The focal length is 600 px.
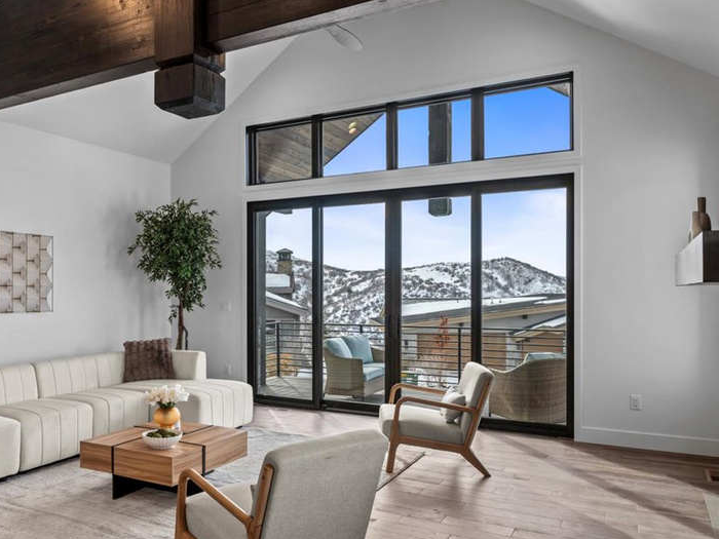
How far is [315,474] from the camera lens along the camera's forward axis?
2138 mm

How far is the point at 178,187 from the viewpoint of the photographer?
7.30 m

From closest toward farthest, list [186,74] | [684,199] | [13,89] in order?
[186,74] < [13,89] < [684,199]

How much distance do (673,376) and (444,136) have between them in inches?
115

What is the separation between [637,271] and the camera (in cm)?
520

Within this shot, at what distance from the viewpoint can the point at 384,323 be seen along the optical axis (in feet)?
20.4

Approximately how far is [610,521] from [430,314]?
276 cm

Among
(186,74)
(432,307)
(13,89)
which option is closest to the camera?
(186,74)

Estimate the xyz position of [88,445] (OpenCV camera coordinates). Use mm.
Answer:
(-1707, 1108, 3586)

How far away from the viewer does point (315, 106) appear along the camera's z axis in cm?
659

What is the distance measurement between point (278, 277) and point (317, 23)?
413 cm

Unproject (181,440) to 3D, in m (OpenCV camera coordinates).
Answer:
(-1.15, 1.11, 3.74)

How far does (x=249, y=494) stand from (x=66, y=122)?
15.3 ft

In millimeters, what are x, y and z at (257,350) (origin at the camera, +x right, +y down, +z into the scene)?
(-1195, 946, 6844)

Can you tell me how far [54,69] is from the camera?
362 centimetres

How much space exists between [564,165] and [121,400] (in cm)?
432

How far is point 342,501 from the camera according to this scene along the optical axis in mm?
2277

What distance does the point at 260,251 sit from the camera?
22.6 ft

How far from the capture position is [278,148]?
22.6 feet

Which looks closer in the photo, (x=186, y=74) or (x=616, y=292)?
(x=186, y=74)

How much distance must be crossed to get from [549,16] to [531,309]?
2.60m

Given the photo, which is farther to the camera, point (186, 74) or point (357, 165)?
point (357, 165)

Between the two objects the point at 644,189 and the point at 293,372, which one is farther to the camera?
the point at 293,372
